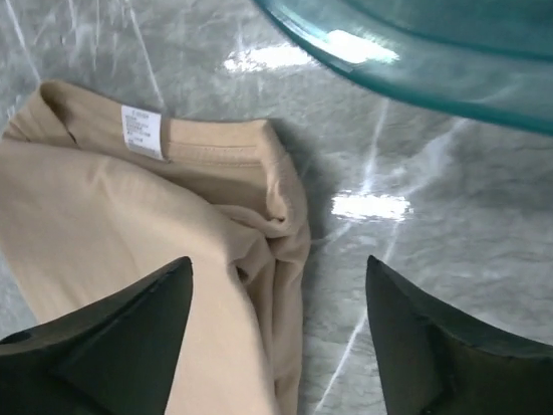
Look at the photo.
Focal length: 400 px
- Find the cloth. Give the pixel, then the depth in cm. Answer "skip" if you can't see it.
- [262, 250], 19.1 cm
